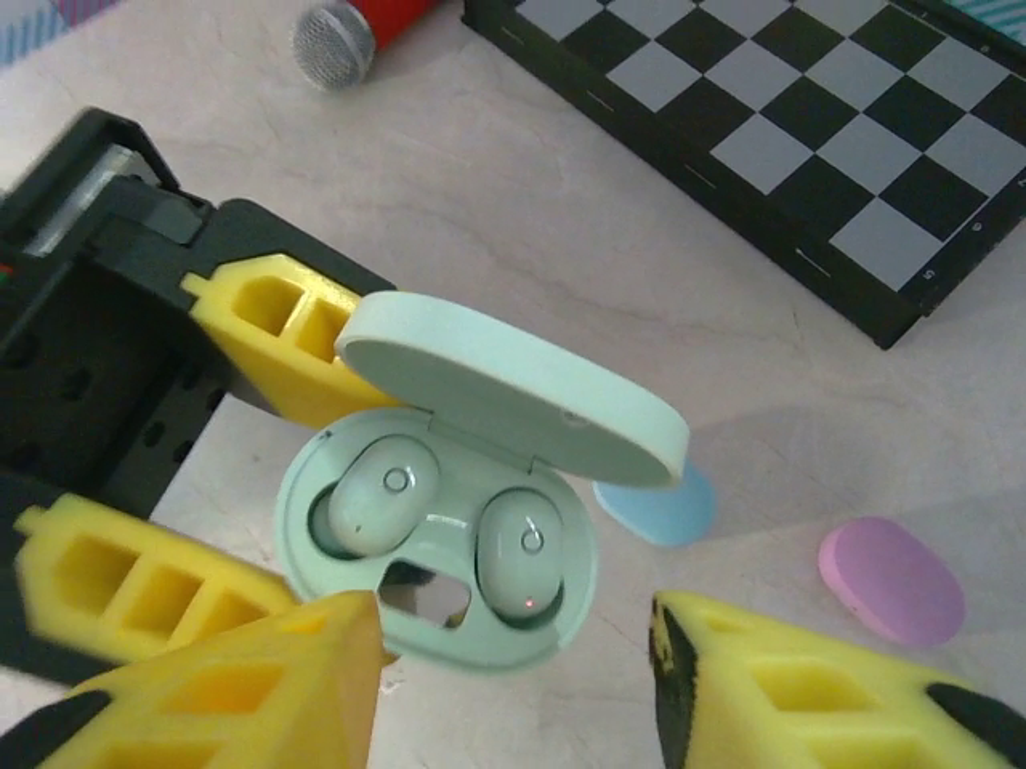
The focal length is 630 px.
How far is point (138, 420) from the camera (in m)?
0.143
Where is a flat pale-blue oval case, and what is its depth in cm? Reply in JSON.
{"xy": [658, 510], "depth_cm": 29.1}
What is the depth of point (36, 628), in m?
0.093
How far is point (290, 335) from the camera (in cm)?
11.7
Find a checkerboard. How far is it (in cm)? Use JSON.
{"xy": [802, 144], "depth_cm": 34.1}
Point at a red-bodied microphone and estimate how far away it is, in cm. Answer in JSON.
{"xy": [337, 40], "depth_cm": 39.0}
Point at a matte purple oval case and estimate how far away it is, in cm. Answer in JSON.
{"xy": [890, 580], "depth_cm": 27.3}
